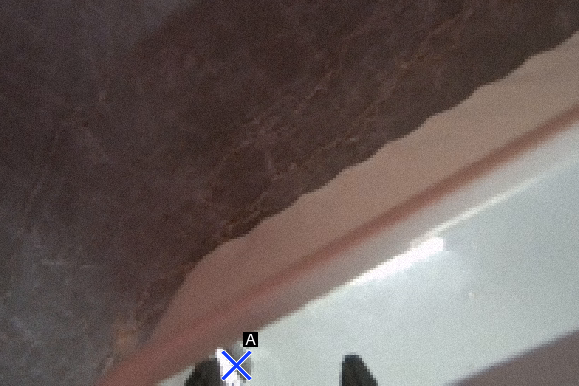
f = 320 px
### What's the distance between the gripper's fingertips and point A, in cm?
Around 3.4 centimeters to point A.

